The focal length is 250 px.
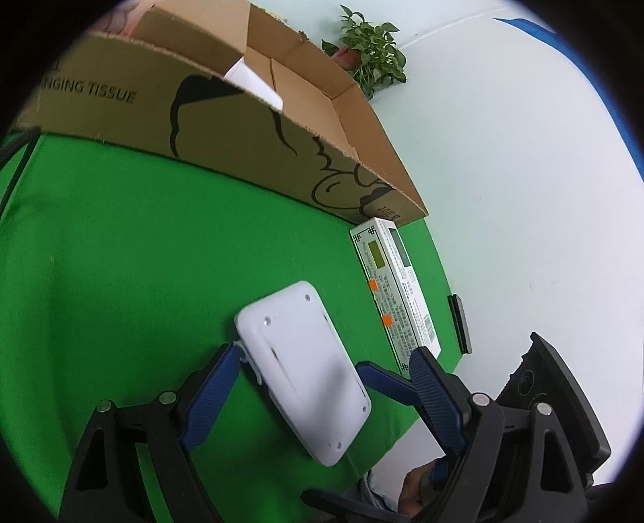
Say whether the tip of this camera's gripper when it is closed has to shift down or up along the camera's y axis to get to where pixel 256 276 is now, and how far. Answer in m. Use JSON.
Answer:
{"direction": "up", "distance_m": 0.036}

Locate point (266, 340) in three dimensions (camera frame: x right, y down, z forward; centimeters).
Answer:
(-2.9, 3.2, 12.1)

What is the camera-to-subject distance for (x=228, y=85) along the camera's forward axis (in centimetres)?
8.9

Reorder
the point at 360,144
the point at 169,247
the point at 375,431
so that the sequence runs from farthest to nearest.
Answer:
the point at 360,144
the point at 375,431
the point at 169,247

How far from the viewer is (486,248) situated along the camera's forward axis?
24.53 inches

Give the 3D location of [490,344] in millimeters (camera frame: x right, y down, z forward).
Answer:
(490, 196, 591)

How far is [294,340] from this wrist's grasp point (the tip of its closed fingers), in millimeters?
17

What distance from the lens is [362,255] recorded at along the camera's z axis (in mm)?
275

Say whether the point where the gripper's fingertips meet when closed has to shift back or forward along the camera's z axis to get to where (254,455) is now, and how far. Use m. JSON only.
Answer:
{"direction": "back", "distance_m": 0.022}

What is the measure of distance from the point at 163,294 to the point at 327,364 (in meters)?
0.10

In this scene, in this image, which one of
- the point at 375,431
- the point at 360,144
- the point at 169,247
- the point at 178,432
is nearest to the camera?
the point at 178,432

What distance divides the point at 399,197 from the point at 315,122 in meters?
0.20

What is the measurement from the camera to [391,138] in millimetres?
853

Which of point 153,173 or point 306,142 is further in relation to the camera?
point 306,142

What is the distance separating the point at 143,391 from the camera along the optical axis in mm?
80

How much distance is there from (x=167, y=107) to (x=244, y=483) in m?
0.21

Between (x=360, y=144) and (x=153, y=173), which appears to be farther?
(x=360, y=144)

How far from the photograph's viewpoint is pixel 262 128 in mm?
127

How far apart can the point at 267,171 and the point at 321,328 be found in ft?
0.40

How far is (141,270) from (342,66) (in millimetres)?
1193

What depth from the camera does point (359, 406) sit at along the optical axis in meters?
0.15

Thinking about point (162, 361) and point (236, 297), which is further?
point (236, 297)

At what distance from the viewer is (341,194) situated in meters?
0.22

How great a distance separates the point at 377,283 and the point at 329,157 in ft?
0.49

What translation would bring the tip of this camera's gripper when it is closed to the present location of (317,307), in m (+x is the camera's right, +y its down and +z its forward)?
(-0.004, -0.016, 0.026)

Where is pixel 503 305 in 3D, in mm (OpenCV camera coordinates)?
(519, 80, 578)

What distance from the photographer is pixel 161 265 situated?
0.11m
